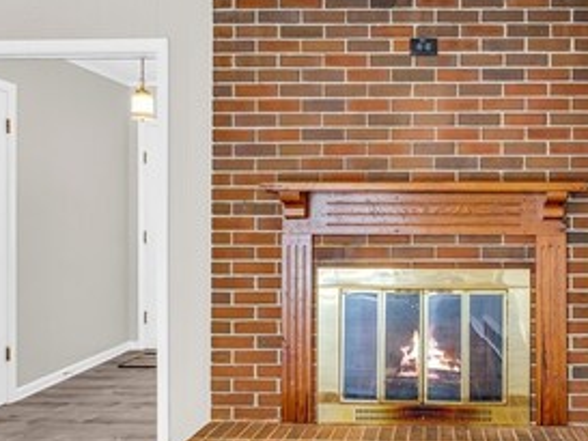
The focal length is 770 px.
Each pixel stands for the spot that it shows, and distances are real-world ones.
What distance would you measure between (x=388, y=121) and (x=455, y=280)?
74 cm

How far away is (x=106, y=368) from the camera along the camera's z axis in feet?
19.8

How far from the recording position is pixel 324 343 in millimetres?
3331

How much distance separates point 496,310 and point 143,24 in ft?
6.72

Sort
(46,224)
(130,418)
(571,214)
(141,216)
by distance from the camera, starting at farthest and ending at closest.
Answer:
(141,216) → (46,224) → (130,418) → (571,214)

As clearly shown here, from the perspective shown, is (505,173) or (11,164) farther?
(11,164)

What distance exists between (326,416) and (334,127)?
48.6 inches

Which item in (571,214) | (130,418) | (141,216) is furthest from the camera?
(141,216)

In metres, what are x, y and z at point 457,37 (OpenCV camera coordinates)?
(0.70, -0.78, 3.20)

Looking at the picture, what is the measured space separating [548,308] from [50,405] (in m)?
3.19

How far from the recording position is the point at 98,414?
4705 mm

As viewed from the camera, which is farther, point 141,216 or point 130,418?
point 141,216

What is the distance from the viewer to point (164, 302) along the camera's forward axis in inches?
141

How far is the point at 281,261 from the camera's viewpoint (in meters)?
3.36

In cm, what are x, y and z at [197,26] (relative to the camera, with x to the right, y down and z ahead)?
(-42, -88, 359)

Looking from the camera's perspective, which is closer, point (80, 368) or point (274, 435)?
point (274, 435)

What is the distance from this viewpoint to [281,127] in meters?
3.37

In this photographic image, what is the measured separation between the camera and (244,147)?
134 inches

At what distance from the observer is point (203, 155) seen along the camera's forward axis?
3.53 metres

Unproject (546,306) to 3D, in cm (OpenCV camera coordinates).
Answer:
(105, 36, 310)

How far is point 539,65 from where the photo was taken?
3133 millimetres

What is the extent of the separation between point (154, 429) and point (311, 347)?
4.61ft

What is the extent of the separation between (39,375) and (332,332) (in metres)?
2.84
